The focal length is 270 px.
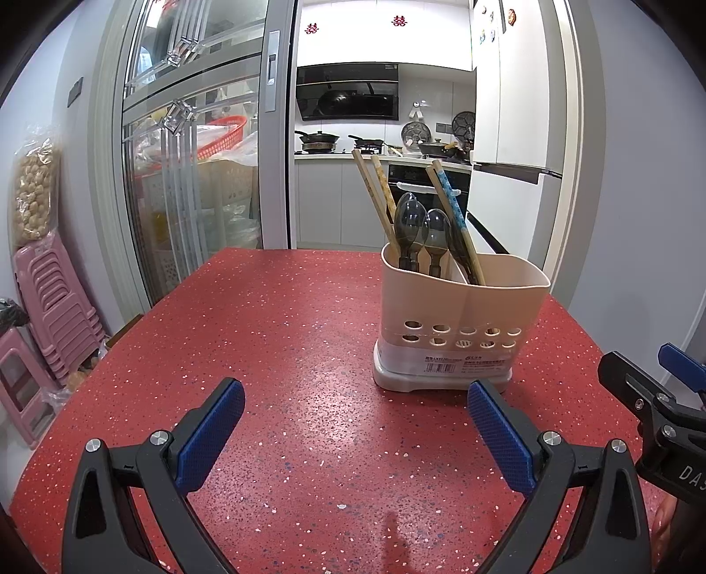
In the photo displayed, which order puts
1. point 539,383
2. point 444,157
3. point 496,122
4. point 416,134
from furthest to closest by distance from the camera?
point 416,134 > point 444,157 > point 496,122 > point 539,383

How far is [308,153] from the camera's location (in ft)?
6.75

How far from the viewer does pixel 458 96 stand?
5.751 ft

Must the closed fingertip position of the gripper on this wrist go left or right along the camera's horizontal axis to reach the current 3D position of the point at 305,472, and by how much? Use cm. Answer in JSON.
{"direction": "left", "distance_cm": 4.1}

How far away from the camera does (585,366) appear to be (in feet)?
0.92

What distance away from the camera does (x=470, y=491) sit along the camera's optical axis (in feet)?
0.55

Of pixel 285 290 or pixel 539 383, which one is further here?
pixel 285 290

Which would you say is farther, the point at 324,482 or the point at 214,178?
the point at 214,178

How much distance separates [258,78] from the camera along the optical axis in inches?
17.43

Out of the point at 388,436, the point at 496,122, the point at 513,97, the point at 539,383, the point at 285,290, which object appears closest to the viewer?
the point at 388,436

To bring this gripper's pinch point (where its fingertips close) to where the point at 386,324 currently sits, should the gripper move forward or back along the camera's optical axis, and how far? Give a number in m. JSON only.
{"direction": "forward", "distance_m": 0.110}

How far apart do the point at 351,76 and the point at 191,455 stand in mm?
2445

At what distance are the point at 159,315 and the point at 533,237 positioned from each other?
841 millimetres

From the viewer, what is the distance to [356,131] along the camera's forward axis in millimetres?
2100

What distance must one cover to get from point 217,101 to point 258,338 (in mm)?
629

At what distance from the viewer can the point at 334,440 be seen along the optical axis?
21.7 centimetres

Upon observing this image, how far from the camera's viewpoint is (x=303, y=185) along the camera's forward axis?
195.6 cm

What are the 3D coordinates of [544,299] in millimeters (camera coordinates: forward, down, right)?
(202, -2, 168)

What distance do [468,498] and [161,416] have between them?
0.30 meters

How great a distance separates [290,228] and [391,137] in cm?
197.0

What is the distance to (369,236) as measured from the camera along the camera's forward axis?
6.772ft

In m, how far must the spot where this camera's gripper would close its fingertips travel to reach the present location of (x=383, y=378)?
0.14

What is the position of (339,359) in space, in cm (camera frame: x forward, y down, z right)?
(31.0, 6.7, -2.0)

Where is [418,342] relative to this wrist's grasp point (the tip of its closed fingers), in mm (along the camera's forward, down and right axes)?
(105, 1, 55)

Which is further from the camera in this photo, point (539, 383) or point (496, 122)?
point (496, 122)

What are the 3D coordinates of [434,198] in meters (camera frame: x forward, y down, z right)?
(1.799, -0.744, 0.564)

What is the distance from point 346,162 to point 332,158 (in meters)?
0.12
